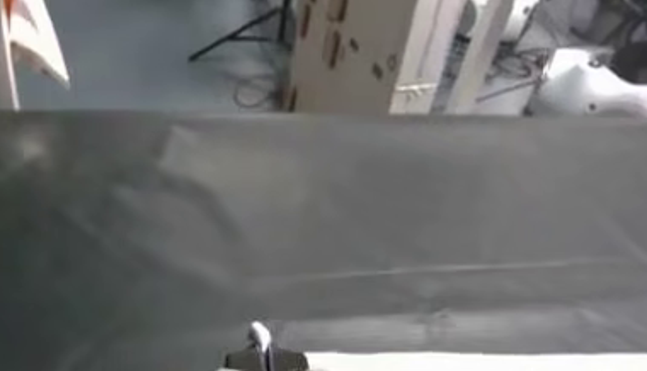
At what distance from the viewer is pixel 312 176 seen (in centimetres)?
39.4

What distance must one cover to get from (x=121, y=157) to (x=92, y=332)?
146 millimetres

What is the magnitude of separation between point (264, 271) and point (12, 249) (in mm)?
141

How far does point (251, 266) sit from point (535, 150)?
277mm

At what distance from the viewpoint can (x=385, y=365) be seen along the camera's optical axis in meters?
0.280

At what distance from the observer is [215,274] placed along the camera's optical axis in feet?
0.997

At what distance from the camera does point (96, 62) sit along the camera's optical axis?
215.9 centimetres

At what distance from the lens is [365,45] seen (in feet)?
4.773

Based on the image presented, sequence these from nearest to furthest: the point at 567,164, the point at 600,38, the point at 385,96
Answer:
the point at 567,164 < the point at 385,96 < the point at 600,38

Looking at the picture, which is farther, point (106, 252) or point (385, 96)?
point (385, 96)

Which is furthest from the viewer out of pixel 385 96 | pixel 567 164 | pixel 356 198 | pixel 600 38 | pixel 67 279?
pixel 600 38

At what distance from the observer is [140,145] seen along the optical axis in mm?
384

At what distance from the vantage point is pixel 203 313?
0.921ft

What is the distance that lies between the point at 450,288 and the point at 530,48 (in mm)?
3018

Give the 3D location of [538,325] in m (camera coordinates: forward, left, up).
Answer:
(0.327, -0.119, -0.079)

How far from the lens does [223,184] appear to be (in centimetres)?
36.8

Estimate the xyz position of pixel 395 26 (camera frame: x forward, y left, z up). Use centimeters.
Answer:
(130.8, -15.4, 35.1)

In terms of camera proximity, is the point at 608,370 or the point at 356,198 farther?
the point at 356,198

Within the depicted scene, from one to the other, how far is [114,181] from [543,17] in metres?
3.571

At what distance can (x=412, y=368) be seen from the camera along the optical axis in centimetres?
28.2

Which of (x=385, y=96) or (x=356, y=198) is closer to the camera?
(x=356, y=198)

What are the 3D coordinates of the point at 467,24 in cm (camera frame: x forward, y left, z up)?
(286.2, -67.2, 76.2)
